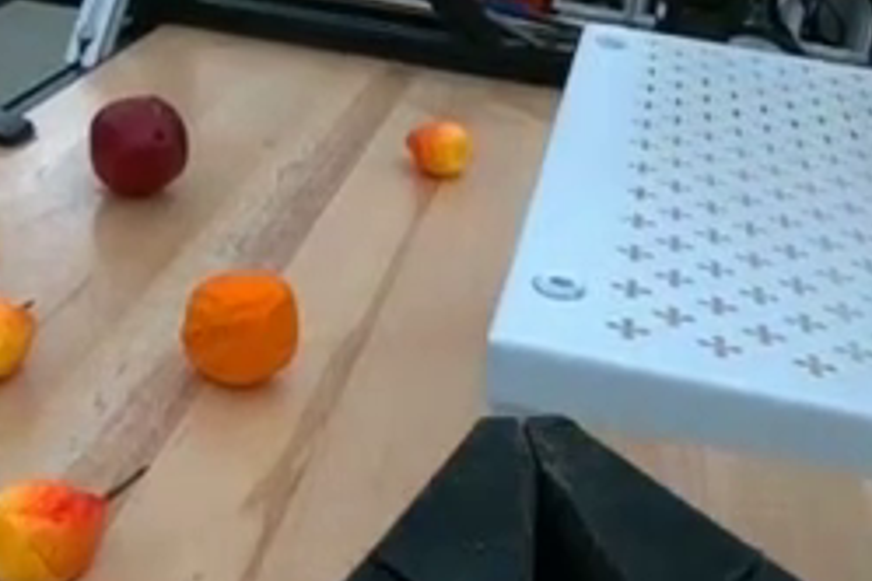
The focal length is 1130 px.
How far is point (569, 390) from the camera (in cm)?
18.7
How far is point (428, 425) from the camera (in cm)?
40.2
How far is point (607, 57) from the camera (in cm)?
34.5
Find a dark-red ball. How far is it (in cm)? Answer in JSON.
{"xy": [141, 145], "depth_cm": 52.6}
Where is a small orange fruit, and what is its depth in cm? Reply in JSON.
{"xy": [243, 320], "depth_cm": 39.4}
